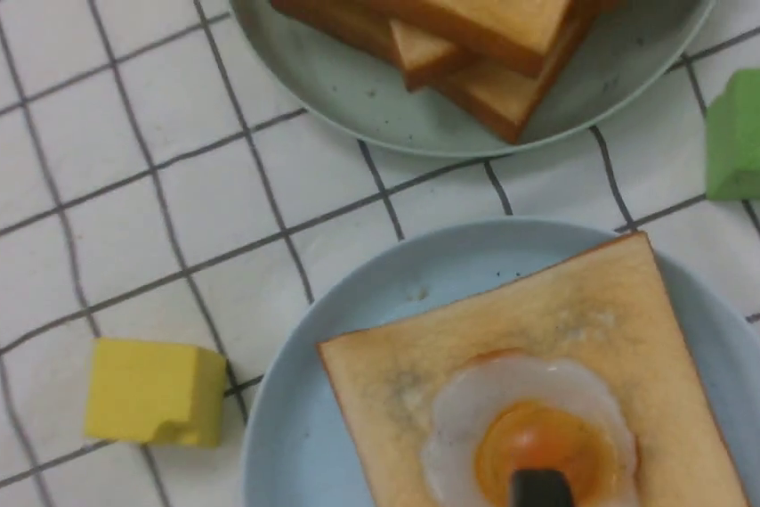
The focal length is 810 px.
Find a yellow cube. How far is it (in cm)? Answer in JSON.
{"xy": [157, 381], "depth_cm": 26.5}
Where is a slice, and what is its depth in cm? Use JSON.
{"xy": [585, 313], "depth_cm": 25.8}
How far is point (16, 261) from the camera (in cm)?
31.0
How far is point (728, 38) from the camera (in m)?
0.293
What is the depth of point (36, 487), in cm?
29.8
